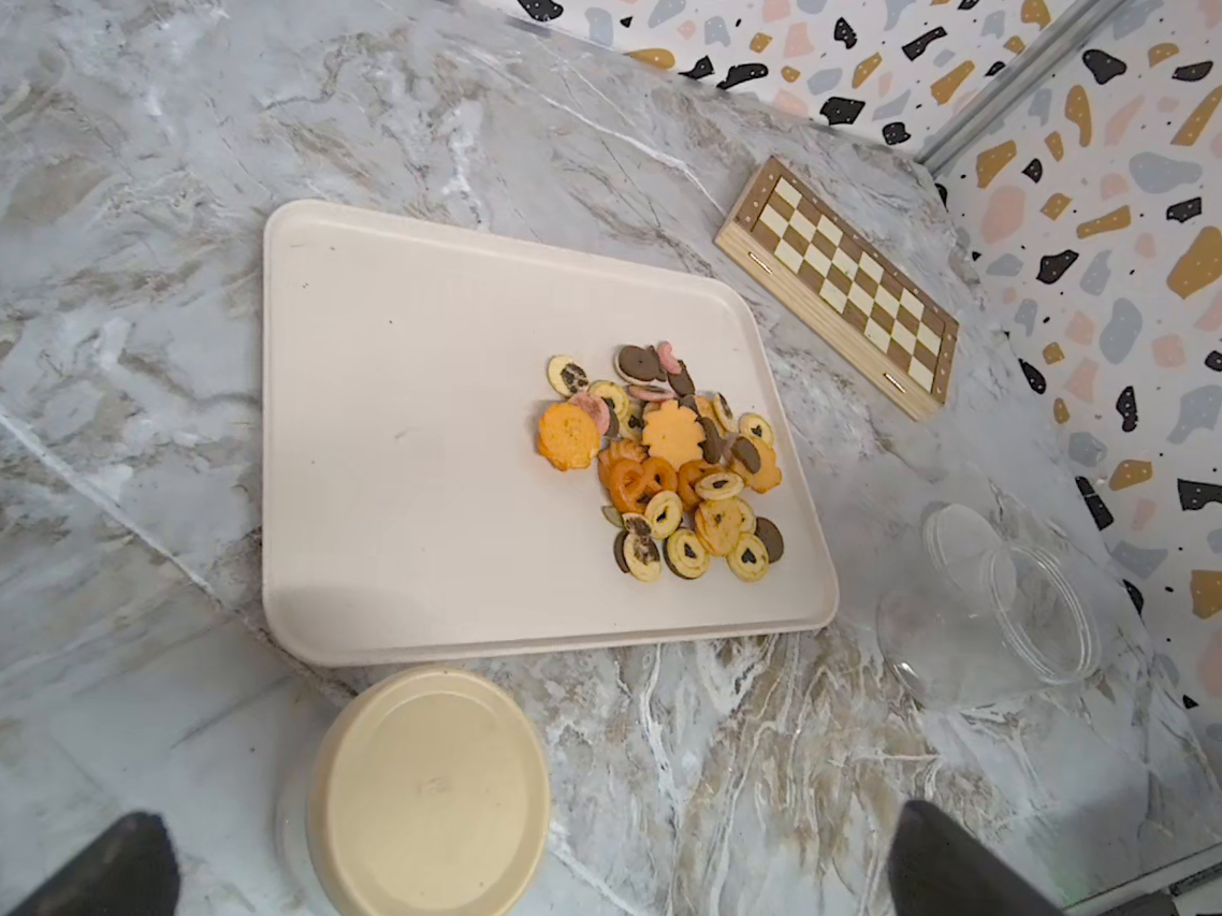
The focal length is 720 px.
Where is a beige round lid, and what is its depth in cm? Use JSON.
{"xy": [430, 776], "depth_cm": 24.0}
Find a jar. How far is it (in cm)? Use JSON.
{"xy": [988, 629], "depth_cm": 56.5}
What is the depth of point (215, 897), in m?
0.293
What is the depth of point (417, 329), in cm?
44.7
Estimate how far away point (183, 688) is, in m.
0.318
